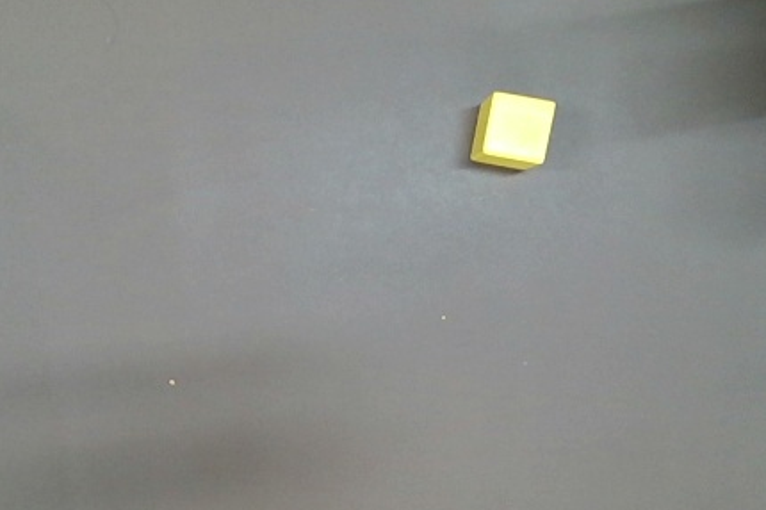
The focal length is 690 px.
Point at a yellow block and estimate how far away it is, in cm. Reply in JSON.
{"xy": [515, 125], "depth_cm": 52.9}
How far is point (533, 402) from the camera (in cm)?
60.4
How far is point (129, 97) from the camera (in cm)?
58.4
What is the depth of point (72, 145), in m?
0.59
